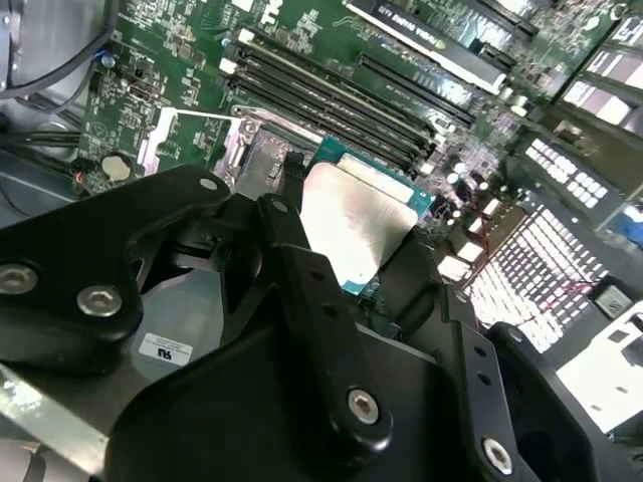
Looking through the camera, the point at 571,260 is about 23 cm away.
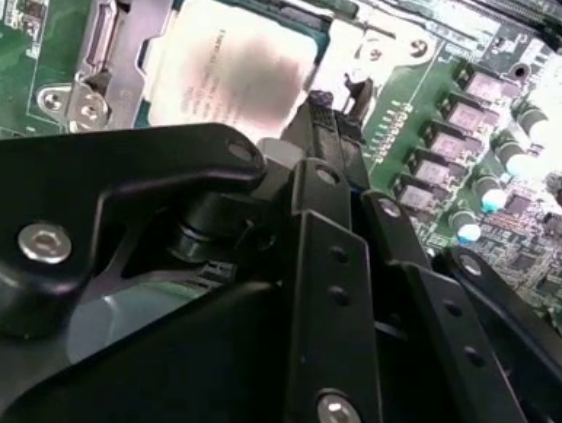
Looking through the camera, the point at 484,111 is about 17 cm away.
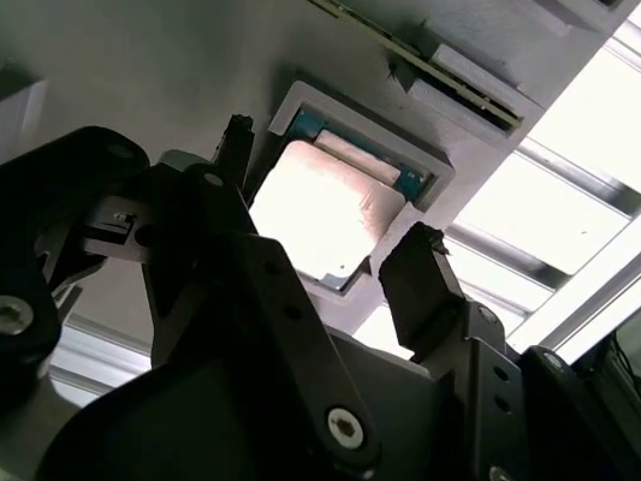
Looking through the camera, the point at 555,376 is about 10 cm away.
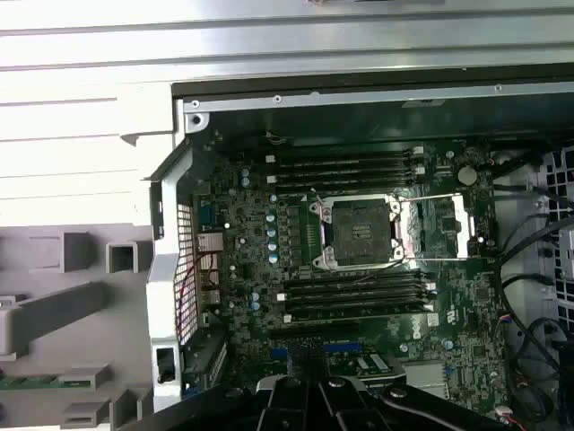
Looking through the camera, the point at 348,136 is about 34 cm away.
